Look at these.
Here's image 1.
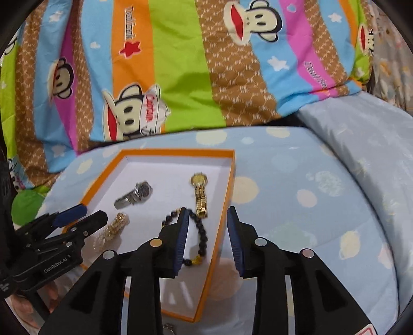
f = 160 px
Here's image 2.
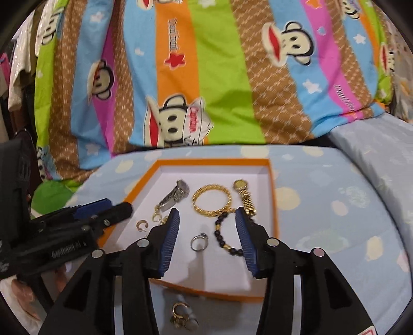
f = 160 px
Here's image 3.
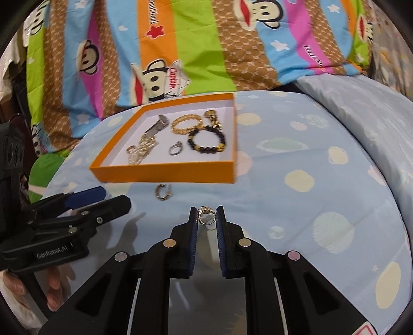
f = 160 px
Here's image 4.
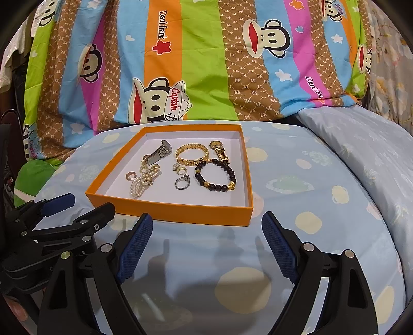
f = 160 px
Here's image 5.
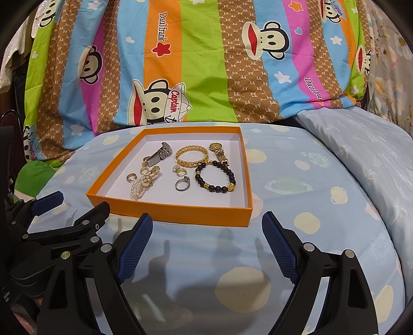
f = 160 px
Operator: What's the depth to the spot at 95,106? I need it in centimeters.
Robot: 48.8 centimeters
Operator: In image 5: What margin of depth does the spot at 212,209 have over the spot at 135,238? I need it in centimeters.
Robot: 6.6 centimeters
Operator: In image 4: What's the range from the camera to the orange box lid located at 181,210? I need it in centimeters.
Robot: 15.2 centimeters
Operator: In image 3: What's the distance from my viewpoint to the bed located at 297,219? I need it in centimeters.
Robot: 12.8 centimeters
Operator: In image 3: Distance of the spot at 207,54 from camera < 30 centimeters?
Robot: no
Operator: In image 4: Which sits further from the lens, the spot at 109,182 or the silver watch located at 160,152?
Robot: the silver watch located at 160,152
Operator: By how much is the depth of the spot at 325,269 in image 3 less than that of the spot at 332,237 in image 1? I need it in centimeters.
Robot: 4.0 centimeters
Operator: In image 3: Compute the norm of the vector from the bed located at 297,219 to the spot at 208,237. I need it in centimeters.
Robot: 8.4 centimeters
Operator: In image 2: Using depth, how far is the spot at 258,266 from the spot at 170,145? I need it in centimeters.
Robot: 42.9 centimeters
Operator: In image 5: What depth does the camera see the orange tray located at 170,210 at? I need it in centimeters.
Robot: 15.6 centimeters
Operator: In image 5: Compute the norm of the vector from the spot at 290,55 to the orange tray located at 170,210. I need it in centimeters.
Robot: 67.1 centimeters
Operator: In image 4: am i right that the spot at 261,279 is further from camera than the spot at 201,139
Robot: no
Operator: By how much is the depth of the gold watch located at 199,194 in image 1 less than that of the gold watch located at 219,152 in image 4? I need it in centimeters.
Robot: 6.6 centimeters
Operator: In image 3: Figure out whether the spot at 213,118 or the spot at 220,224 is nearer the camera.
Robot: the spot at 220,224
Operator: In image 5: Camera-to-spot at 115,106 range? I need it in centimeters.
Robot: 47.5 centimeters
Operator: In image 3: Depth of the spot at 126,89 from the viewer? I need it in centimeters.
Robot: 46.5 centimeters
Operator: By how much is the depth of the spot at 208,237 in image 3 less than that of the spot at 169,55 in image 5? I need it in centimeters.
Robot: 29.7 centimeters
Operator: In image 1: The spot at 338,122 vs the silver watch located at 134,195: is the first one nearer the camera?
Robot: no
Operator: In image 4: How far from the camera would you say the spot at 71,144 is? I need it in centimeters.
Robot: 45.5 centimeters
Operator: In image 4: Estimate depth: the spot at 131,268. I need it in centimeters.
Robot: 7.0 centimeters
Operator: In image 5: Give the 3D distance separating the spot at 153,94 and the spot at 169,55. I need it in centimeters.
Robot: 16.1 centimeters
